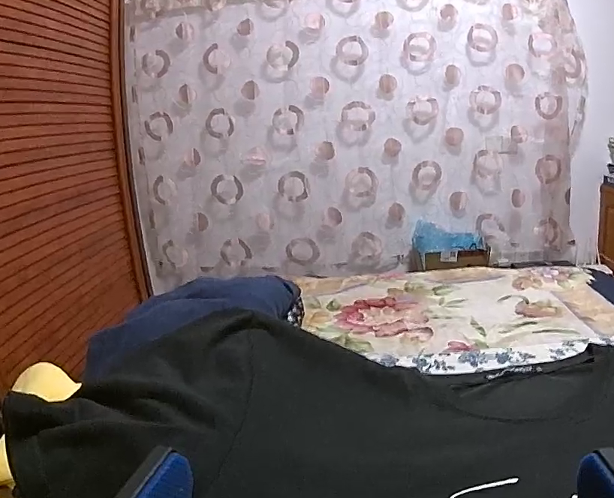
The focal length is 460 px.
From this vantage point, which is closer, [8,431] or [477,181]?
[8,431]

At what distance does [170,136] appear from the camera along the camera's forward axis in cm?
215.1

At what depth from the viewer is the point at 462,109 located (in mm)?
2055

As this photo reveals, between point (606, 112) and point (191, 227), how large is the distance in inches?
87.08

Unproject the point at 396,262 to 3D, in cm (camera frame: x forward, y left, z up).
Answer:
(223.6, -43.8, -6.2)

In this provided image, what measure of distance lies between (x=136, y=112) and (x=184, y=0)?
0.598 meters

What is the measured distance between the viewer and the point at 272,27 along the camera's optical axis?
202.0 cm

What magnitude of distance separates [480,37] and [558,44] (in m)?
0.411

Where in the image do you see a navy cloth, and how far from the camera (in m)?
(211, 301), 0.374 m

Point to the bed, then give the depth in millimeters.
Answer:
(510,301), 1261 millimeters

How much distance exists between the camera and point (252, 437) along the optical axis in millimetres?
278

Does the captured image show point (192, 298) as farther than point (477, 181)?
No

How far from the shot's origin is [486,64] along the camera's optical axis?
1.983 m

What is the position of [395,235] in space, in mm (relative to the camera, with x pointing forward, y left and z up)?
(2208, -423, 70)

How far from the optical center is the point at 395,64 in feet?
6.668

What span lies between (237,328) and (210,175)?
1.948 meters

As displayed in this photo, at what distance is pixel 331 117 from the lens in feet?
6.921

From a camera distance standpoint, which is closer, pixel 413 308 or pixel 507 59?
pixel 413 308

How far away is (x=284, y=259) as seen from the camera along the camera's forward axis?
2259 millimetres
